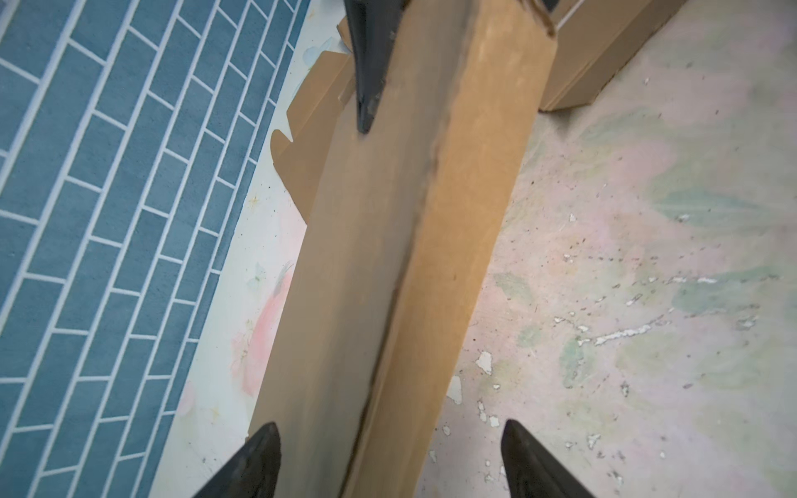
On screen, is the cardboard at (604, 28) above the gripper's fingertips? yes
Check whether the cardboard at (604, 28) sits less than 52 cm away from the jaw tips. yes
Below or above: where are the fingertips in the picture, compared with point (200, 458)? above
